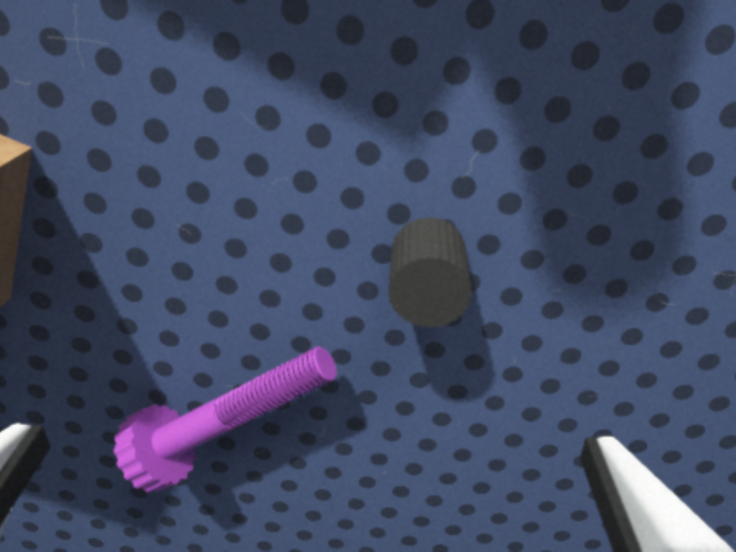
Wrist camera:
> How big is the sideways gap from the hand to the cap, and which way (millimeters)? Digits only. Count right as positive.
+21
> From what the wrist cam shows, up or down to be dead-on the bolt?
down
> For a student exercise: find the displacement, in the gripper frame, from the fingertips to point 431,0. (in millimeters) Digits only. Positive means right and down and forward.
(+21, -61, +60)
> Need to align with point 72,43: what's my horizontal and vertical correction (millimeters)? Digits only. Count right and down as positive.
(-56, -52)
> Along the gripper frame's vertical axis, how far is the cap from where the gripper points (millimeters)? Digits only. Positive means down.
-8
> How far does the bolt sit to either side of the jaws (millimeters)? Digits only. Positive means right.
-51
